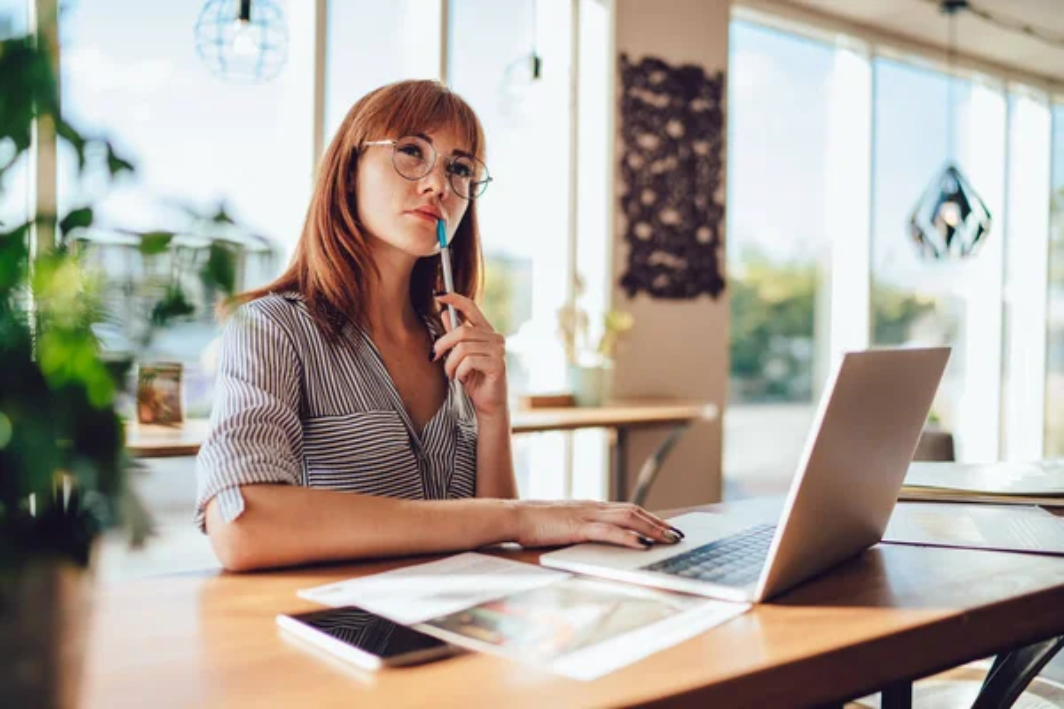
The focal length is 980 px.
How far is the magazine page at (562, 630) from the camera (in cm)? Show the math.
Opposite edges: (417, 628), (748, 607)
Actual size parallel to the image plane ≈ 28.3 cm
Size in pixels = √((748 - 417)² + (628 - 607)²) = 332 px
Distance = focal length · actual size / size in pixels = 980 · 28.3 / 332 = 83.5 cm
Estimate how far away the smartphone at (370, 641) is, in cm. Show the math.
Opposite edges: (276, 619), (464, 652)
Actual size parallel to the image plane ≈ 15.1 cm
Size in pixels = √((464 - 276)² + (652 - 619)²) = 191 px
Distance = focal length · actual size / size in pixels = 980 · 15.1 / 191 = 77.5 cm
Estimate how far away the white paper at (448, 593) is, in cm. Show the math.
Opposite edges: (298, 593), (566, 575)
Actual size parallel to the image plane ≈ 26.4 cm
Size in pixels = √((566 - 298)² + (593 - 575)²) = 269 px
Distance = focal length · actual size / size in pixels = 980 · 26.4 / 269 = 96.2 cm
